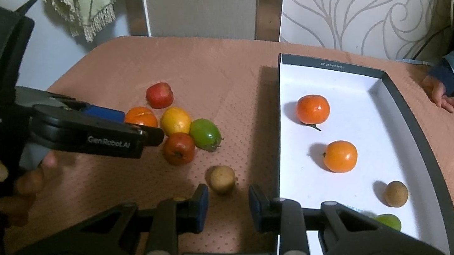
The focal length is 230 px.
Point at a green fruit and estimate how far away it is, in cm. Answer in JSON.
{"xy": [207, 137], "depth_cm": 22.9}
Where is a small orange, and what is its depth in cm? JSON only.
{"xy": [339, 156], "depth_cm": 19.9}
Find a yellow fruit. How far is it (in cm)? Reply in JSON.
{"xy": [175, 120], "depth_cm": 24.0}
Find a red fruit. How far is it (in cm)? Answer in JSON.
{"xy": [159, 94], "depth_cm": 27.9}
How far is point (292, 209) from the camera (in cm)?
8.6
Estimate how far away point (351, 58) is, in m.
0.409
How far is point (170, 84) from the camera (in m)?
0.336
